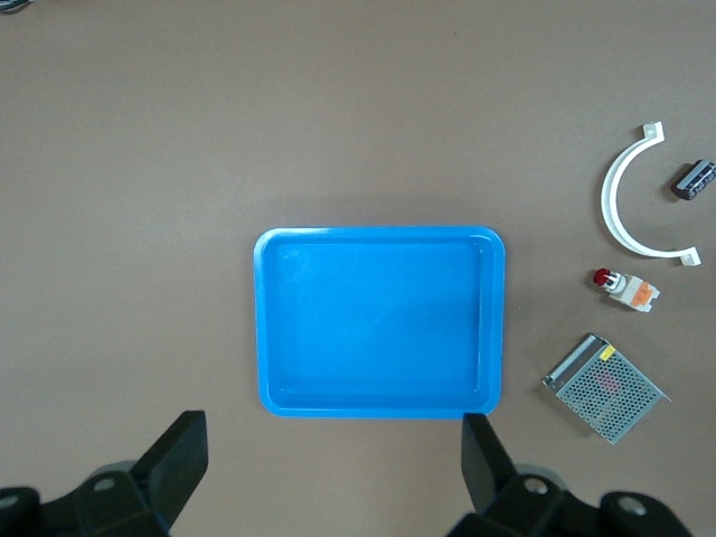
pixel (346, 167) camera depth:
23 in
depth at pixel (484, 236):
22 in
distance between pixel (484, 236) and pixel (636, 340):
11 in
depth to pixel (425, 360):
24 in
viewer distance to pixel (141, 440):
25 in
